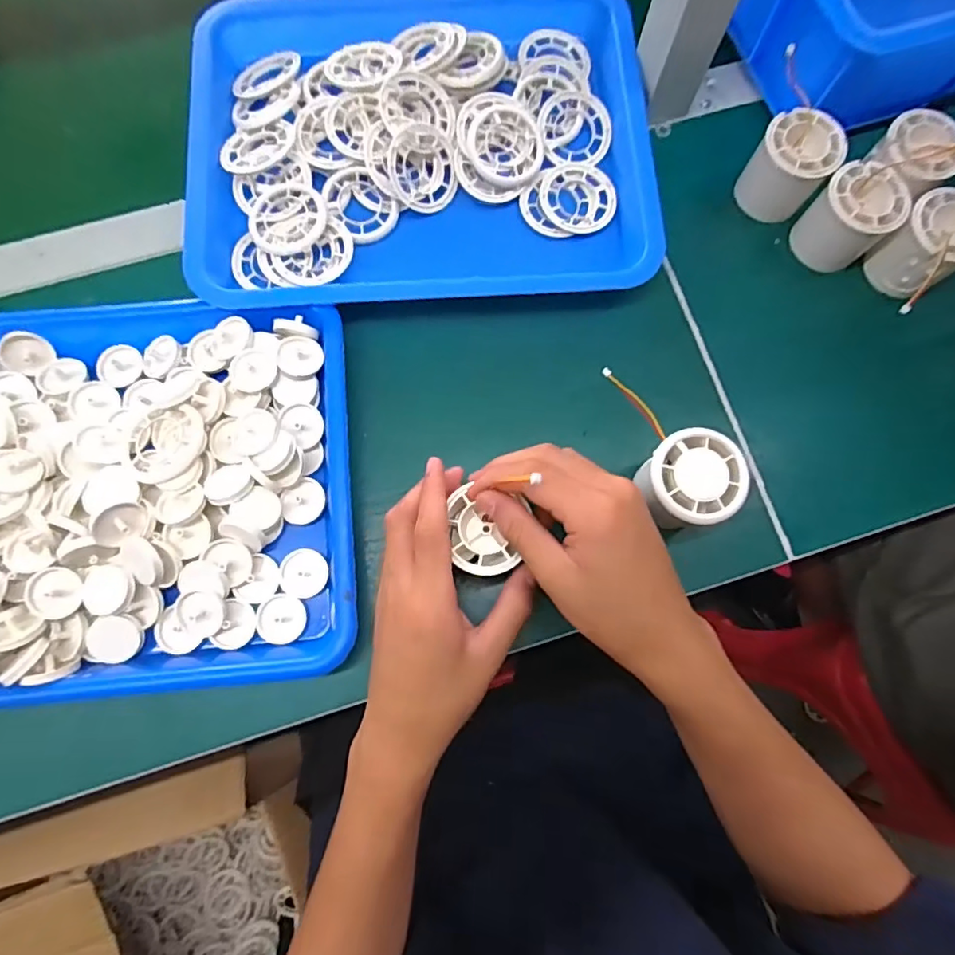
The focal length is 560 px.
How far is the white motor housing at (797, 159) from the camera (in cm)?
40.5
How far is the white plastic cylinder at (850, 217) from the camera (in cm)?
39.9
